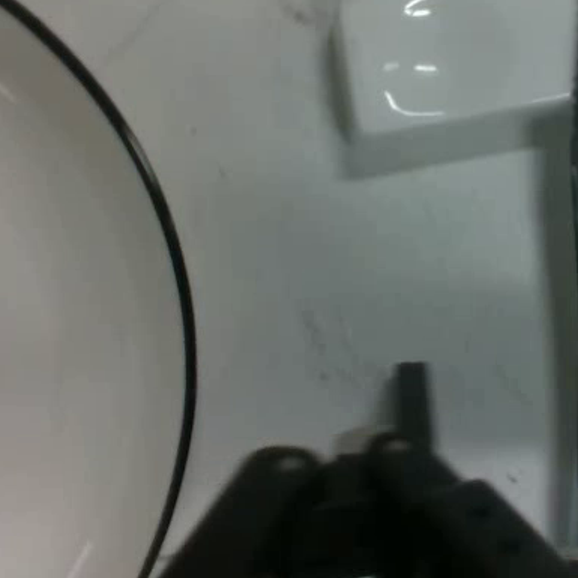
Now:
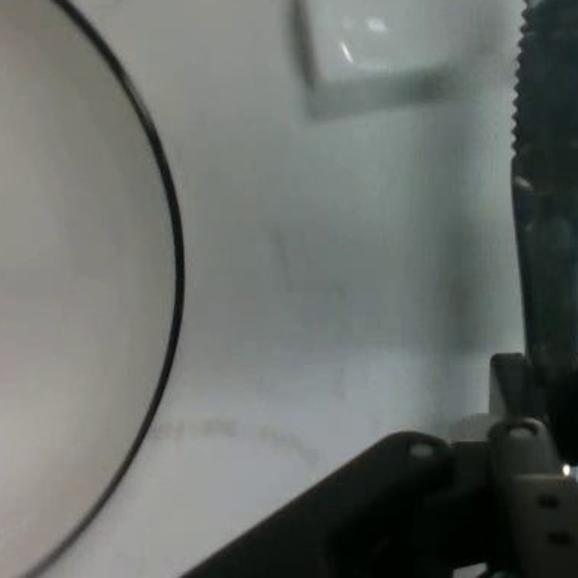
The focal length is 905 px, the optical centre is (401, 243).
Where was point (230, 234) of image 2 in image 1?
[252, 313]
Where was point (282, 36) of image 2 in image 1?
[314, 81]
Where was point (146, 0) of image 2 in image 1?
[156, 41]
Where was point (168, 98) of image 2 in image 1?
[181, 154]
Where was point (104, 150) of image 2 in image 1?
[104, 217]
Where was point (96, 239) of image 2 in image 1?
[95, 321]
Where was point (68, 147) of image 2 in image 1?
[63, 214]
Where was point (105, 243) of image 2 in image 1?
[106, 326]
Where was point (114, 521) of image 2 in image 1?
out of view
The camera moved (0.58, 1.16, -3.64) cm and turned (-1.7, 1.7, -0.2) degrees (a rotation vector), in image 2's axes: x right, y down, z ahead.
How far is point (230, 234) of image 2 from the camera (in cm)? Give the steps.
In image 1: (252, 313)
Lens distortion: small
Corrected for the turn = (252, 313) rotated by (1.7, -1.7, 0.2) degrees = (224, 286)
Shift in y = 286 - 234 = 52 px
Pixels from centre = 286 - 243 = 43 px
Depth = (focal length * move down - pixels from centre * move ahead) / shift = (905 * 1.16 - 43 * (-3.64)) / 52 = (1049.8 - (-156.52)) / 52 = 1206.32 / 52 = 23.2 cm
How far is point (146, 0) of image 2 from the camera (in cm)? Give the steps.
In image 1: (156, 41)
Lens distortion: small
Corrected for the turn = (156, 41) rotated by (1.7, -1.7, 0.2) degrees = (126, 10)
Shift in x = 126 - 146 = -20 px
Pixels from centre = 126 - 401 = -275 px
Depth = (focal length * move right - pixels from centre * move ahead) / shift = (905 * 0.58 - (-275) * (-3.64)) / (-20) = (524.9 - 1001) / (-20) = -476.1 / (-20) = 23.8 cm
